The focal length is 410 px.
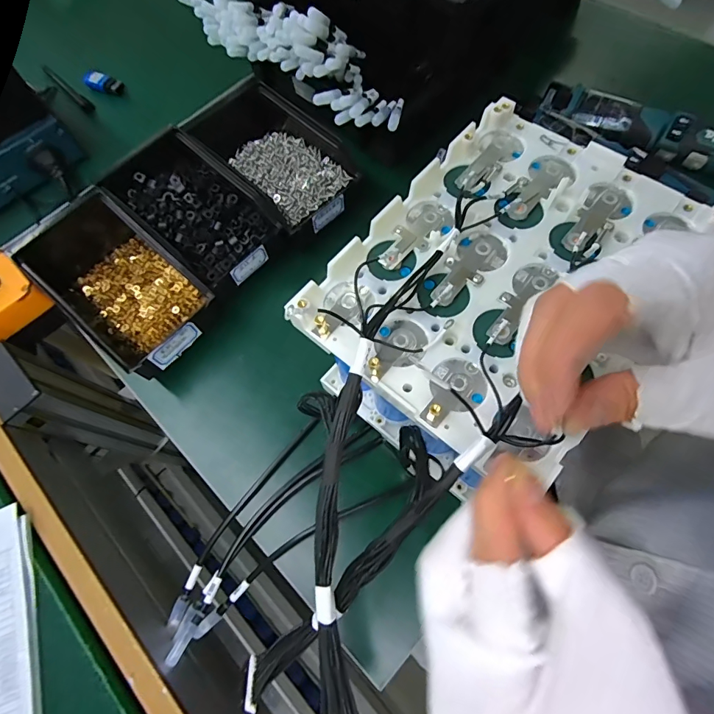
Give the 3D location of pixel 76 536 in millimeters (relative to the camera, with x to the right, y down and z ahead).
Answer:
(-226, 145, 333)

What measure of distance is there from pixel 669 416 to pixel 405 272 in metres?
0.163

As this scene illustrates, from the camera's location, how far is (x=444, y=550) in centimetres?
16.5

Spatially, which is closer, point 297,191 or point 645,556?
point 645,556

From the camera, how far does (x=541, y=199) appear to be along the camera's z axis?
28.1cm

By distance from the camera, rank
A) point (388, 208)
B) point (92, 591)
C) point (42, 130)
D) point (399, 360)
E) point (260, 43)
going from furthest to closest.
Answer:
point (42, 130)
point (260, 43)
point (92, 591)
point (388, 208)
point (399, 360)

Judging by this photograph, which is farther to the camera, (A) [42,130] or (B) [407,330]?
(A) [42,130]

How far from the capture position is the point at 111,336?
1.360 ft

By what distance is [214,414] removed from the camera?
1.344 feet

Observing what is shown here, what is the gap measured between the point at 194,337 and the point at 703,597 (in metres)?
0.431

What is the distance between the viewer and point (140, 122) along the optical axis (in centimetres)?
56.2

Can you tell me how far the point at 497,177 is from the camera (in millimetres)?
289

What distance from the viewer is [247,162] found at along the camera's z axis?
0.461 meters

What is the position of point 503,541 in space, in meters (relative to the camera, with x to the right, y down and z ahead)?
(0.056, 0.071, 0.159)

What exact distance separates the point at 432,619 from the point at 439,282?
0.611ft

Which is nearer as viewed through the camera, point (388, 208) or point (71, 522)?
point (388, 208)

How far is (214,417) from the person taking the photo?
0.408 metres

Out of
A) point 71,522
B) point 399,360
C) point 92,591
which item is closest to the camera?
point 399,360

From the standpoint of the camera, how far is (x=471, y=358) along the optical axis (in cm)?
24.5

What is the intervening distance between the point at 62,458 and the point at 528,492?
17.47 inches

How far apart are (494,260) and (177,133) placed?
37.0 cm

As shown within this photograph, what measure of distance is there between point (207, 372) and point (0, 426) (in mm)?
180

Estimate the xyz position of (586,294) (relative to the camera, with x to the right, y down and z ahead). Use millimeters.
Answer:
(83, -23, 150)
